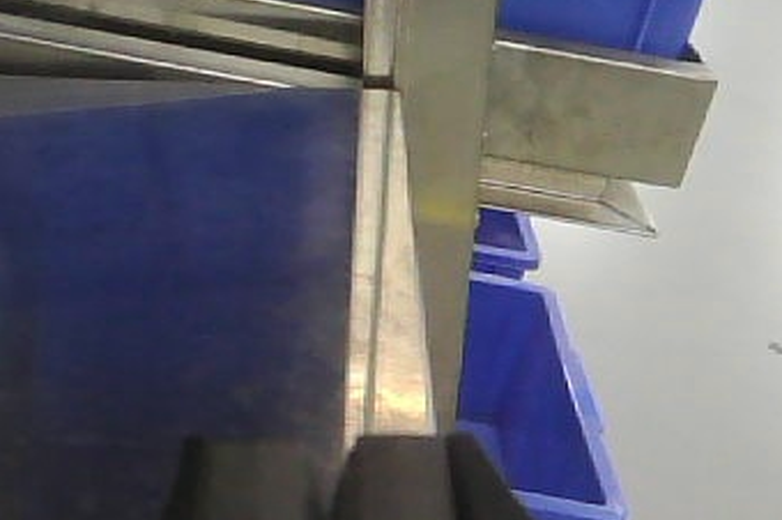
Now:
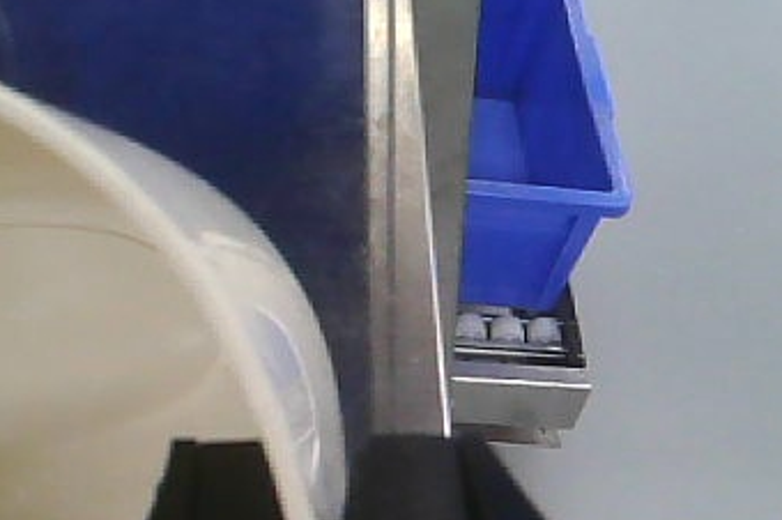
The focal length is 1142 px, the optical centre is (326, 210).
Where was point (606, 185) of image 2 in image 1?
[598, 498]
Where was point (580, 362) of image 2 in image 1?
out of view
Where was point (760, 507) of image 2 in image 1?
out of view
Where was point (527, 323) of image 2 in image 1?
out of view
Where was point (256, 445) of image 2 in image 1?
on the gripper
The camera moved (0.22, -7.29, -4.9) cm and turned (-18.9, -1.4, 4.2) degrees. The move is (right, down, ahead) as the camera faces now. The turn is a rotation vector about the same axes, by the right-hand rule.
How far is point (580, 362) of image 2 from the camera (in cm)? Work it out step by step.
In image 1: out of view, so can't triangulate
Depth by eye: about 107.3 cm
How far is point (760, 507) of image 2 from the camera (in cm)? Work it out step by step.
In image 1: out of view, so can't triangulate
Depth by eye: about 119.3 cm
